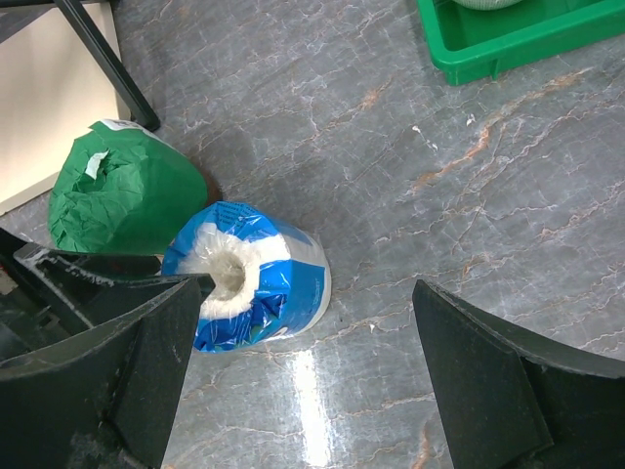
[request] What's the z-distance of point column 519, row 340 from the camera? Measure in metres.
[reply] 0.087 m
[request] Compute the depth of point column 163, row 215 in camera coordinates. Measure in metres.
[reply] 0.326 m
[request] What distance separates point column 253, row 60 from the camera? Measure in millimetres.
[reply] 430 mm
